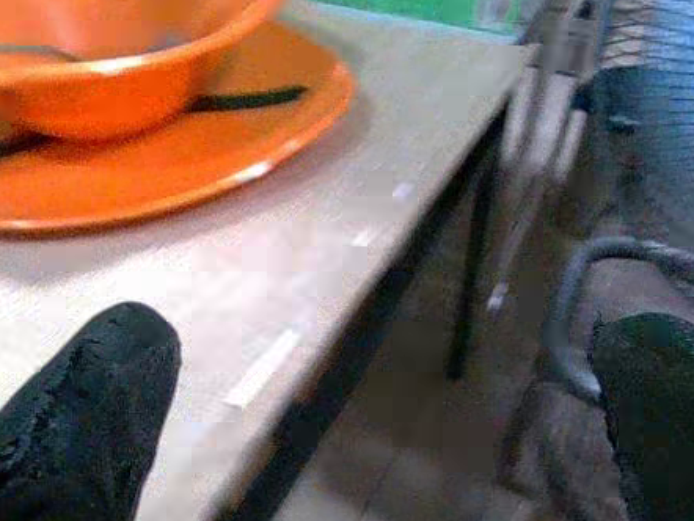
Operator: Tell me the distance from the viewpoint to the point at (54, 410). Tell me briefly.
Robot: Depth: 6.6 cm.
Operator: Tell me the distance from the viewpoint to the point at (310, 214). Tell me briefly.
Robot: Depth: 25.9 cm.
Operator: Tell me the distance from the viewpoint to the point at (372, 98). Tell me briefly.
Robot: Depth: 33.2 cm.
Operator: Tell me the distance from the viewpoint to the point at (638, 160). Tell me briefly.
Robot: Depth: 48.4 cm.
